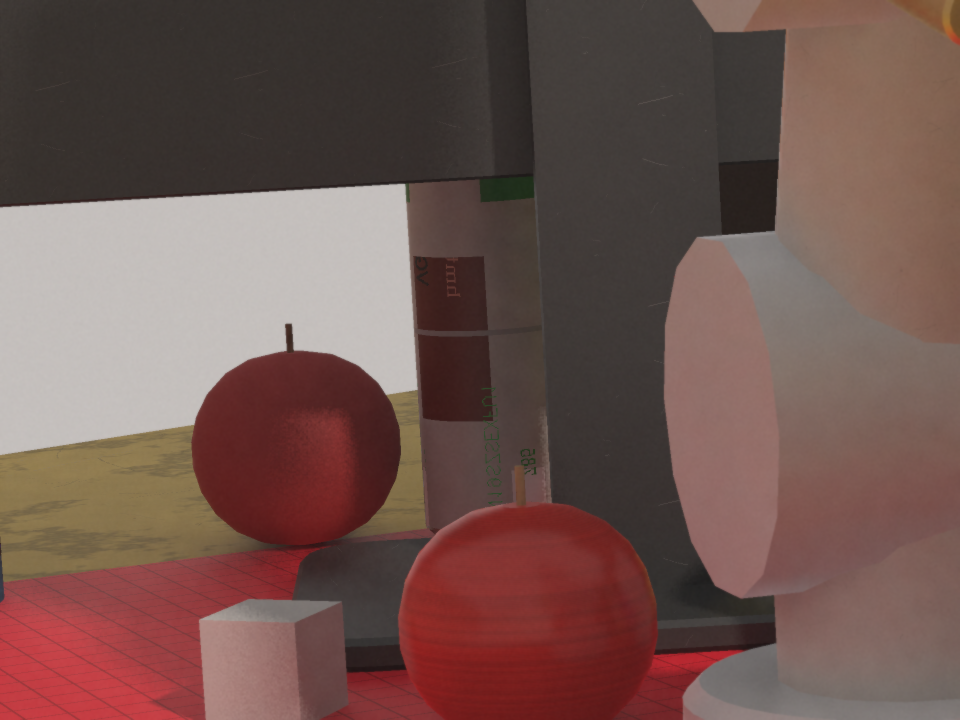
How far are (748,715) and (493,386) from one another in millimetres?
436

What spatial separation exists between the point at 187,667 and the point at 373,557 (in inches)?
4.91

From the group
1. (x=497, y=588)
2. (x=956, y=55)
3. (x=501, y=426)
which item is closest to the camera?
(x=956, y=55)

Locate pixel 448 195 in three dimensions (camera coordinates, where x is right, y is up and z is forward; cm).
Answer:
(-1.1, 5.7, 118.0)

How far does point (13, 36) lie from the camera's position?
3.438 feet

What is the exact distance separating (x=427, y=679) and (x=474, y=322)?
323 mm

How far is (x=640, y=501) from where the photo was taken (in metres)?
1.041

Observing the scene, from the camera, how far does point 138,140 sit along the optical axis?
1052 mm

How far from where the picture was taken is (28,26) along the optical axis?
104.8cm

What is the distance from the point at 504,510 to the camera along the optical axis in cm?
88.3

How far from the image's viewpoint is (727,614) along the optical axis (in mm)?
995

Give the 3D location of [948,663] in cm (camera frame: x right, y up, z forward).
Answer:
(10.3, -6.7, 75.7)

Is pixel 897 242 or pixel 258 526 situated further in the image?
pixel 258 526

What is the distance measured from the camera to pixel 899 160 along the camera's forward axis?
72.6 centimetres

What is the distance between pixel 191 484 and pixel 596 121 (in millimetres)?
399

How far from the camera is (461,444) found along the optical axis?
46.87 inches

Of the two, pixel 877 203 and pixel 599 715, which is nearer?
pixel 877 203
